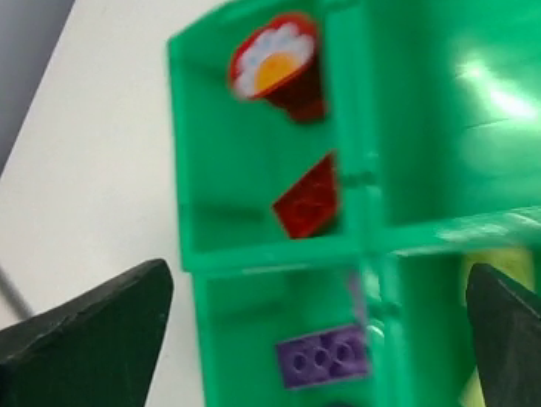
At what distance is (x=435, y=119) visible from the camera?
32.3 centimetres

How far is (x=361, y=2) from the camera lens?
273mm

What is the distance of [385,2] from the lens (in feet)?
0.950

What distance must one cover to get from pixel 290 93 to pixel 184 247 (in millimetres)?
107

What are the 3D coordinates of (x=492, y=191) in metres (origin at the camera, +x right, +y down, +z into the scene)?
(0.122, -0.007, 0.306)

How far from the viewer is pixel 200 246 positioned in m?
0.335

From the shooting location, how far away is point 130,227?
0.487m

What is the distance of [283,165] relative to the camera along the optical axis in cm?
38.9

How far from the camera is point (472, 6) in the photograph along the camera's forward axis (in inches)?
12.47

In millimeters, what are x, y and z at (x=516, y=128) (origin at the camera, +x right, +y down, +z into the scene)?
(132, -41, 300)

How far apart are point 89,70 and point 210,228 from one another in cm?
25.1

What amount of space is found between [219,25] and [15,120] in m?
0.344

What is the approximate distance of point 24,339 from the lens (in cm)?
9.9

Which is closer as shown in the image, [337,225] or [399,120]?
[399,120]

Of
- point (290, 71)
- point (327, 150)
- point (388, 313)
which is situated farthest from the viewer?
point (327, 150)

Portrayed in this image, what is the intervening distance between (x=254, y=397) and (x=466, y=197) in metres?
0.172

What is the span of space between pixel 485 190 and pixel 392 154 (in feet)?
0.235

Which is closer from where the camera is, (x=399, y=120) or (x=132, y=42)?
(x=399, y=120)

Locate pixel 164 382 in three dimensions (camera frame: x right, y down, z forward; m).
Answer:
(-0.081, 0.139, 0.463)

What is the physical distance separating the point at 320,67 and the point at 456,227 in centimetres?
12.7

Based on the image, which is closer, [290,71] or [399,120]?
[399,120]

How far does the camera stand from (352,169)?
0.271 meters

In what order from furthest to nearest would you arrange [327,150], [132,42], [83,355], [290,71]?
[132,42] > [327,150] > [290,71] > [83,355]
